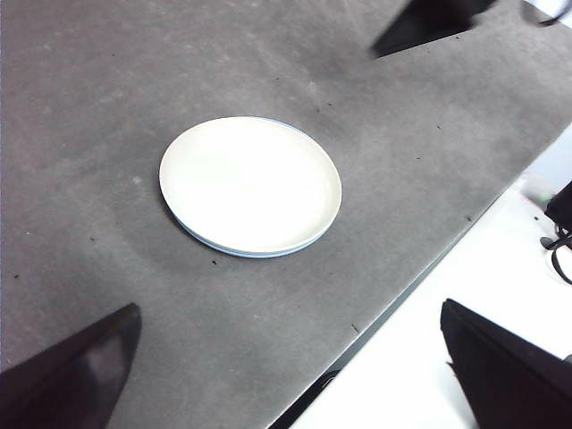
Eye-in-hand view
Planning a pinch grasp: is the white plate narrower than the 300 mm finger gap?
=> Yes.
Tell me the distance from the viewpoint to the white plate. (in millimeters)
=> 480 mm.
